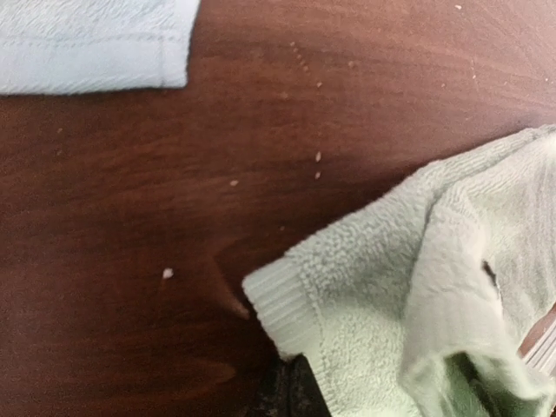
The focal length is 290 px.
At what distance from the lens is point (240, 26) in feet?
0.255

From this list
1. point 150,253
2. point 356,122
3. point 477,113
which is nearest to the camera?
point 150,253

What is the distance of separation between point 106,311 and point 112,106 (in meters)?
0.058

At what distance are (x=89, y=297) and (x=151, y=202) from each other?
3.4cm

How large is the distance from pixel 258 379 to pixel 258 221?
56 millimetres

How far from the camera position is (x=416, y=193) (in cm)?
10.4

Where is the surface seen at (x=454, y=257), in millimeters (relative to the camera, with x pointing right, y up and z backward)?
(62, -15, -94)

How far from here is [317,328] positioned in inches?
3.60

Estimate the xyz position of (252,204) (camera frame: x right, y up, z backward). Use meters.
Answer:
(-0.010, 0.004, -0.086)

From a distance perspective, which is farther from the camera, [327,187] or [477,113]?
[477,113]

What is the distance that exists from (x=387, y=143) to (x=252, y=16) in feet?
0.215

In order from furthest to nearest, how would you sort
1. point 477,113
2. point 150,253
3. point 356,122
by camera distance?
point 477,113 → point 356,122 → point 150,253

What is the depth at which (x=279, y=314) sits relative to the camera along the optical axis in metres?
0.087

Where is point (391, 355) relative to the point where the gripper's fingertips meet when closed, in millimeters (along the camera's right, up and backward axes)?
(42, -3, -11)

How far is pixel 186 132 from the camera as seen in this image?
7.6cm

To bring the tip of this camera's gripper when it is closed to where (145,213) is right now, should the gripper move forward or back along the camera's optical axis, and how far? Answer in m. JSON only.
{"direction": "back", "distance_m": 0.019}

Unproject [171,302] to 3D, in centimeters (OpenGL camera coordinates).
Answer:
(-3.3, -2.5, -7.9)

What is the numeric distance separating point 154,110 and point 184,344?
7.0 cm

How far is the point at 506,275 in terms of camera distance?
0.447ft

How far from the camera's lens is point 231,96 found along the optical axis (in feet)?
0.262

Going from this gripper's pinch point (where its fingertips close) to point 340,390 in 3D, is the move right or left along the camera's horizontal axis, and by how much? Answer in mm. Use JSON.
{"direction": "right", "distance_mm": 20}

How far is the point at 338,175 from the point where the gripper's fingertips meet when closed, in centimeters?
6.9

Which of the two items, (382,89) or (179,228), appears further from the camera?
(382,89)

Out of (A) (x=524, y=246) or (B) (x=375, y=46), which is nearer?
(B) (x=375, y=46)

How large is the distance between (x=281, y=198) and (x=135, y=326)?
0.059 metres

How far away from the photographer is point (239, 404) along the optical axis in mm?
90

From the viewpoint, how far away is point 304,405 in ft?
0.208
